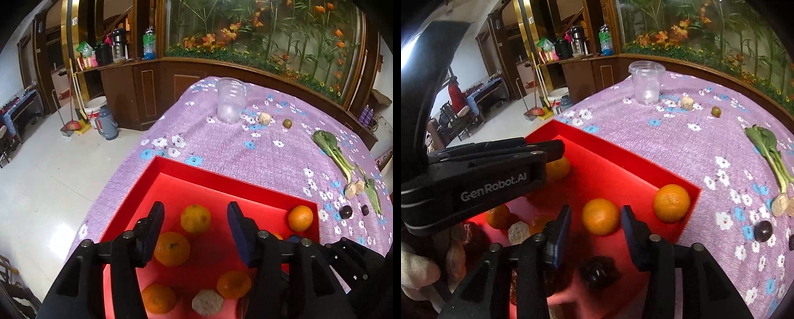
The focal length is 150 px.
For this image, is the camera closer to the red tray at (221, 181) or not, when compared with the small green fruit at (287, 123)?
yes
For this image, is the camera closer to the spot at (167, 195) or not, when compared with the spot at (154, 228)?
no
For this image, is the camera closer to the spot at (187, 35) or not, when compared with the spot at (173, 96)?
yes
